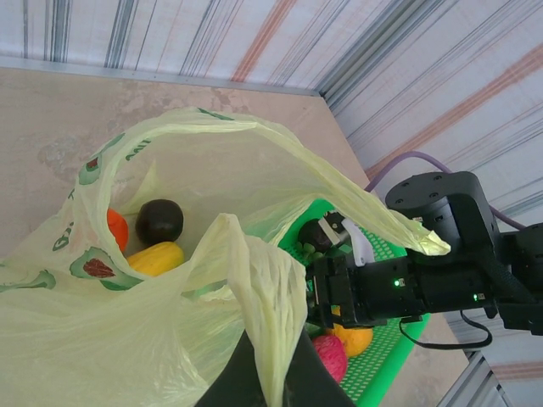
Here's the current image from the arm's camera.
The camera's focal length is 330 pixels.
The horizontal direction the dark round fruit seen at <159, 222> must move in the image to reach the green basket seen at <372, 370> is right.
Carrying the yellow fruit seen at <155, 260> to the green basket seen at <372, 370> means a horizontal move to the right in the frame.
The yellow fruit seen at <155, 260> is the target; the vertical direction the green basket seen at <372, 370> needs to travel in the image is up.
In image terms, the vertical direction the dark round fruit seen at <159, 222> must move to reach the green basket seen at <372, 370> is down.
